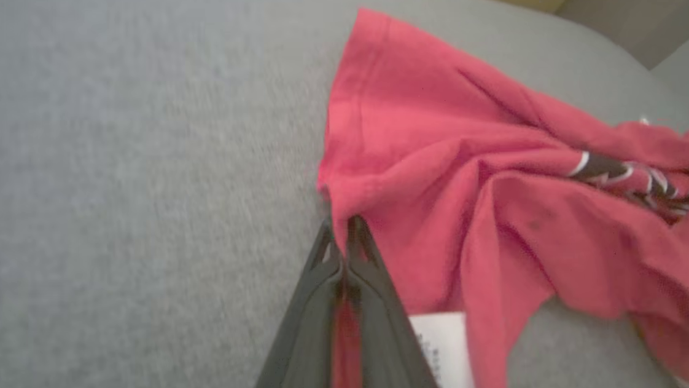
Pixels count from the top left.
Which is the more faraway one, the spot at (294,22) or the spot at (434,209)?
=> spot at (294,22)
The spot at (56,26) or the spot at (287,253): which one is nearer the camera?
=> spot at (287,253)
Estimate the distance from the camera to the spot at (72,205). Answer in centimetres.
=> 9.5
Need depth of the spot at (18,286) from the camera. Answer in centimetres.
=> 8.0
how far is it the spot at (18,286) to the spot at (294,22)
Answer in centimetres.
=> 18.1
